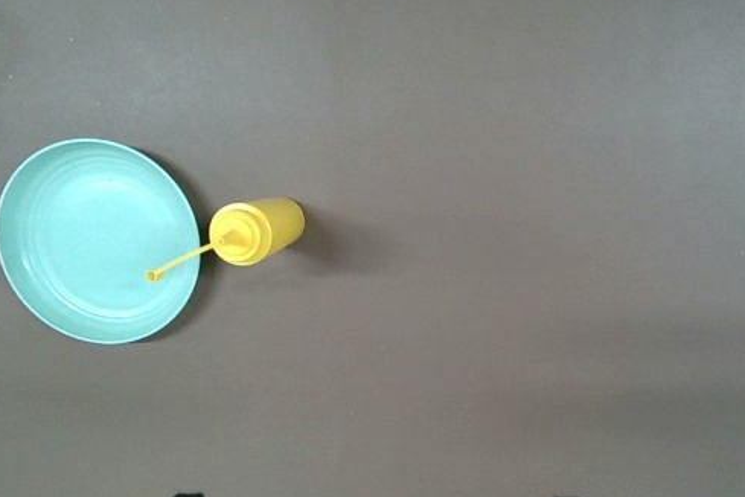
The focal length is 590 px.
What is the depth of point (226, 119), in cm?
56.3
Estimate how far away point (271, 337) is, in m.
0.605
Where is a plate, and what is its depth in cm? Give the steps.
Pixel: (92, 215)
Opposite edges: (97, 139), (97, 342)
Span in the image = 342 − 139 = 203 px
Actual span ≈ 19.7 cm
Distance = focal length × actual span / span in the image = 590 × 19.7 / 203 = 57.3 cm
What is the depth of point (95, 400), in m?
0.623
